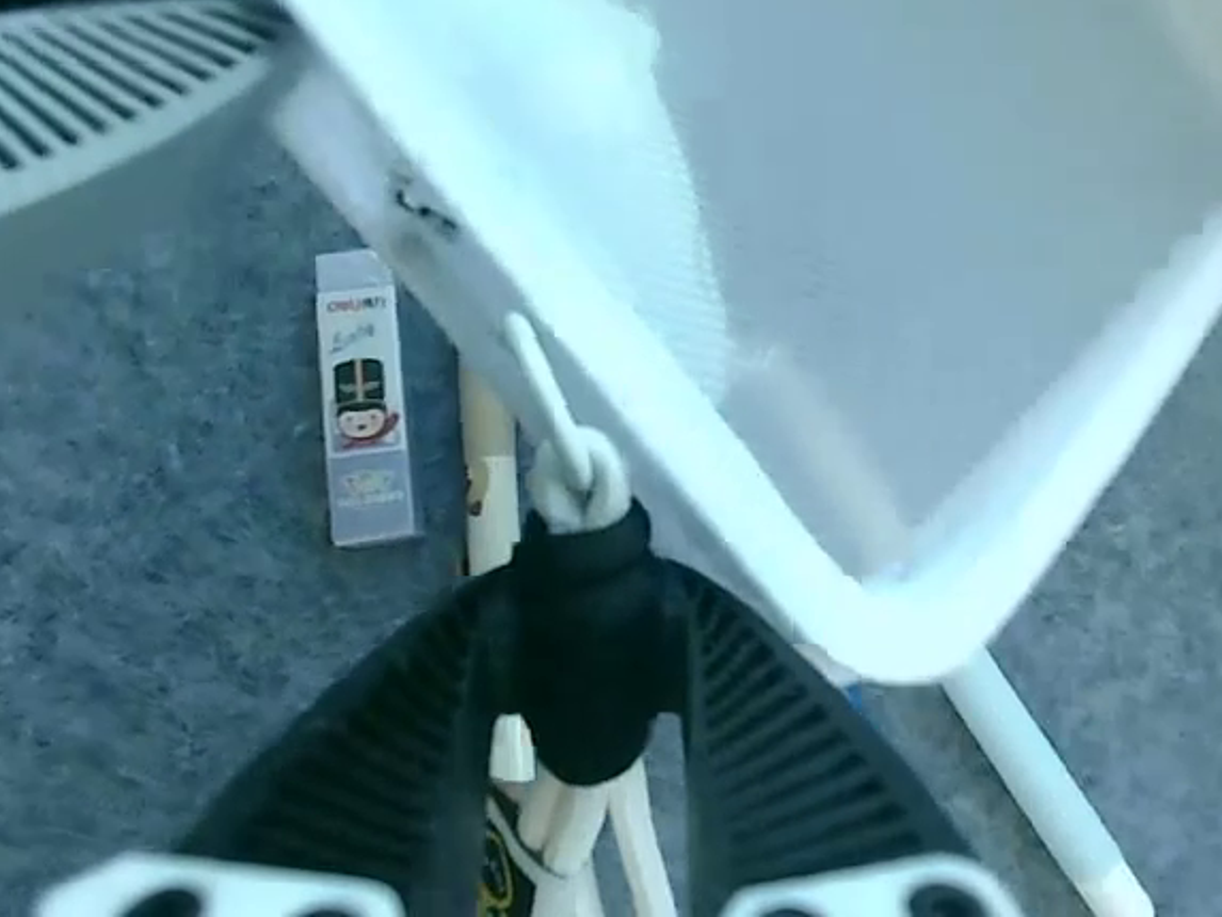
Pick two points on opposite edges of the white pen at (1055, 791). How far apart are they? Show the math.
Actual size ≈ 1.2 cm
Edges: (1024, 812), (1074, 779)
Apparent size = sqrt((1074 - 1024)^2 + (812 - 779)^2) = 60 px
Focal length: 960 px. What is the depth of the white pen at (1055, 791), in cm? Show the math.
Distance from the camera = focal length * actual size / apparent size = 960 * 1.2 / 60 = 19.2 cm
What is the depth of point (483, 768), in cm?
10.0
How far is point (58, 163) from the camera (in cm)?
9.9
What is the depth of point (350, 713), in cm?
9.4
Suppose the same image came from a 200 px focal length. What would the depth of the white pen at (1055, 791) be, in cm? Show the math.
Distance from the camera = focal length * actual size / apparent size = 200 * 1.2 / 60 = 4.0 cm
